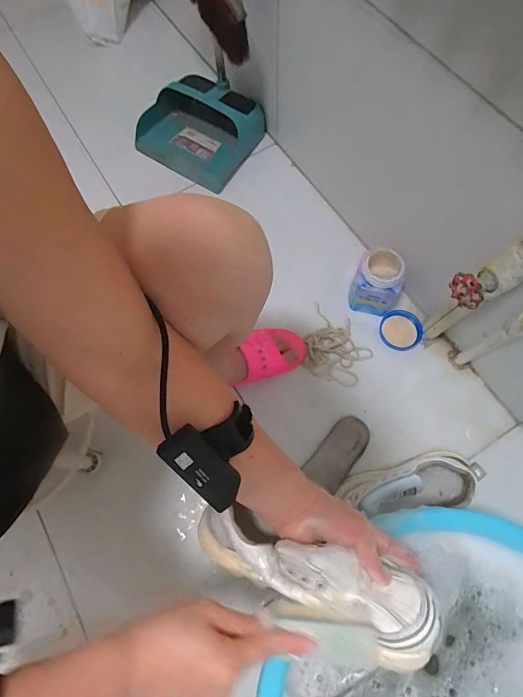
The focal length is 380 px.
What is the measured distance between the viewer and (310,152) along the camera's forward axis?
0.820 m

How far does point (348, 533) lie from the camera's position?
0.368 metres

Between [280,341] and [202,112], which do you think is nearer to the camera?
[280,341]

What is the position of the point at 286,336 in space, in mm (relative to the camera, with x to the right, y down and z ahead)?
(48, -24, 721)

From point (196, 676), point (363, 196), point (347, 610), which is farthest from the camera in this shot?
point (363, 196)

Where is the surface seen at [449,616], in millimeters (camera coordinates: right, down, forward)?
(222, 316, 443)

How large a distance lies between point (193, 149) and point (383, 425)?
28.50 inches

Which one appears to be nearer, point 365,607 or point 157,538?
point 365,607

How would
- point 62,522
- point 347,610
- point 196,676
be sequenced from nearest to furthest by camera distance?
point 196,676, point 347,610, point 62,522

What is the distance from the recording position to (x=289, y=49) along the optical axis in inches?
26.15

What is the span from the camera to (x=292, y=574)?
38.4 centimetres

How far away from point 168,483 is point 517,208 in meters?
0.722

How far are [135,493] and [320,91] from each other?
0.790 metres

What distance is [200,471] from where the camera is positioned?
29.2 cm

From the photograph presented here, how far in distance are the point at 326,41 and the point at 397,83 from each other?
14.7 cm

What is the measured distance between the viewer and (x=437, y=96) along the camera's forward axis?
0.500m

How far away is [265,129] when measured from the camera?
84.9 cm

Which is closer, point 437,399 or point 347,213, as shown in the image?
point 437,399

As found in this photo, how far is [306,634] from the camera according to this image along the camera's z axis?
0.336 metres

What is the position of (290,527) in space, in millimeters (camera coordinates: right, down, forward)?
(29, 178, 374)

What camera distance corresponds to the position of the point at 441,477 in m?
0.607

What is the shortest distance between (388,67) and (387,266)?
11.55 inches

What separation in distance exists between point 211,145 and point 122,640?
0.887 m
